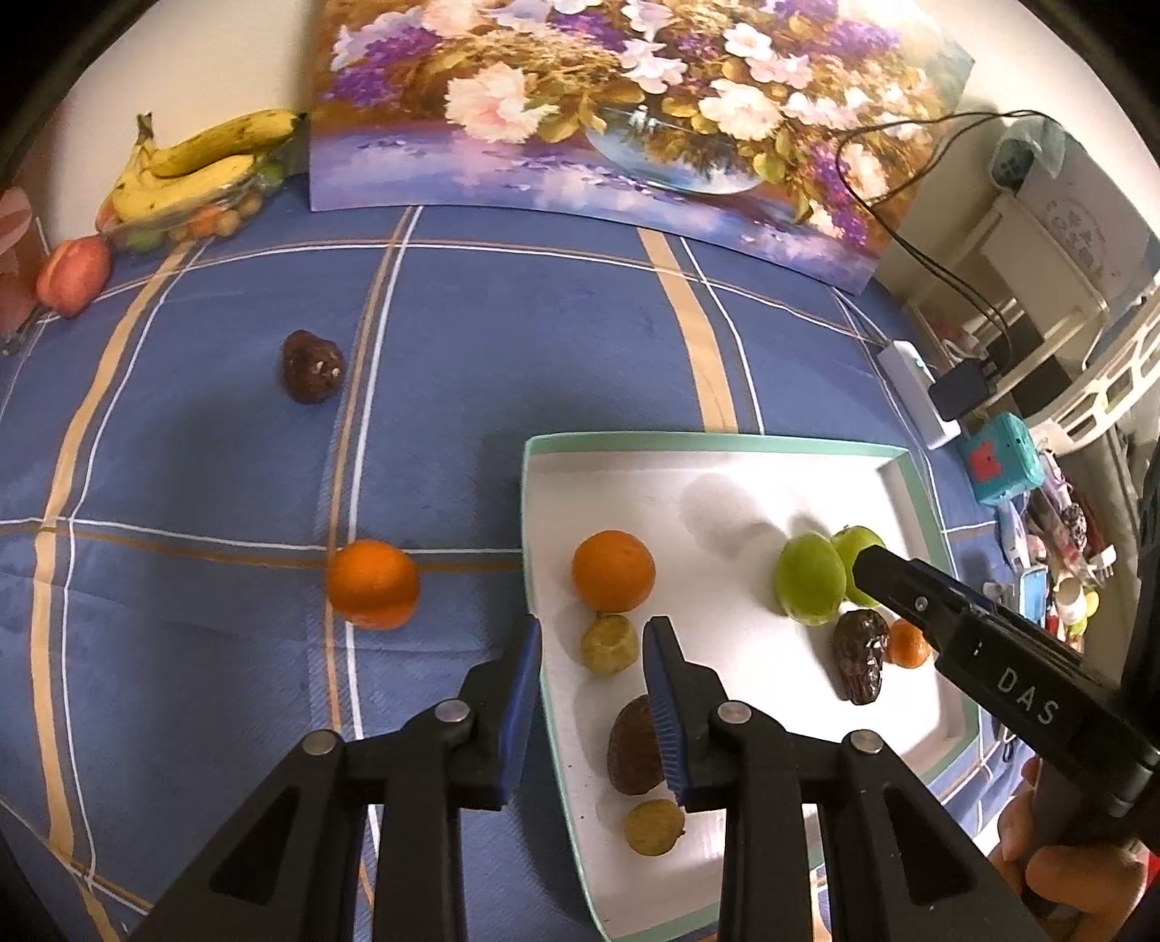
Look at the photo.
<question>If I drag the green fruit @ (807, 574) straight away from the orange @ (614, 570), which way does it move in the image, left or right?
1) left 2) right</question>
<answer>2</answer>
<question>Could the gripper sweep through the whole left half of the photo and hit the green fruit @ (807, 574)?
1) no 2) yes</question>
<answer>1</answer>
